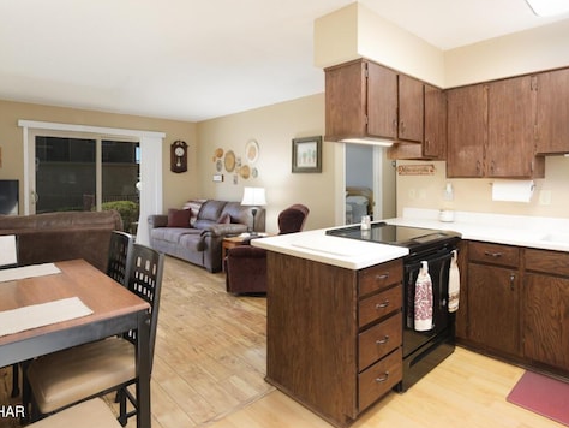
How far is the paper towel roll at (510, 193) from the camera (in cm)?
282.6
